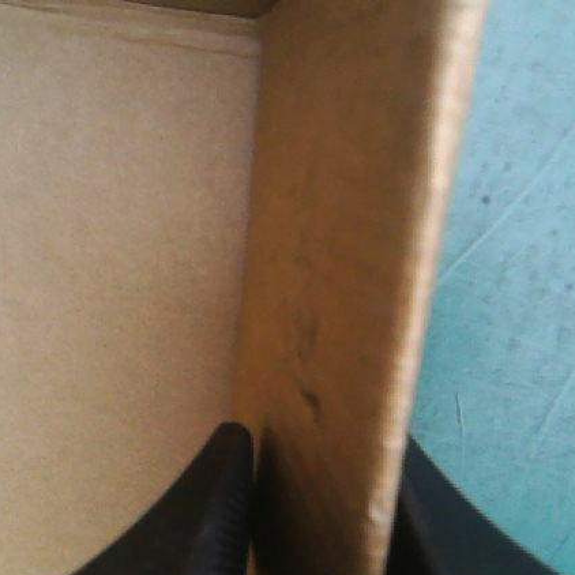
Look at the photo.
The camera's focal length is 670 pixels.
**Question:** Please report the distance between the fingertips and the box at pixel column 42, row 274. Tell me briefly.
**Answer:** The gap is 91 millimeters.

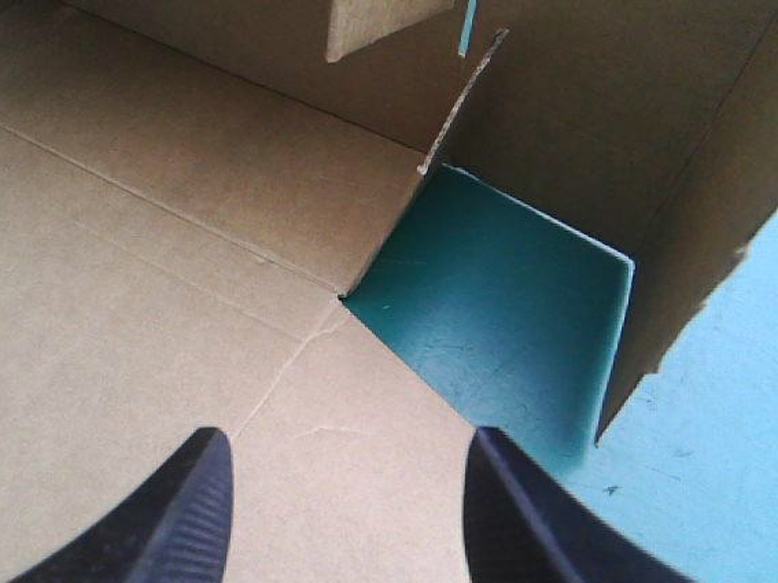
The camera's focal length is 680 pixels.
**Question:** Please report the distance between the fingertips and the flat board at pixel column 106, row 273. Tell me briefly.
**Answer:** The gap is 211 millimeters.

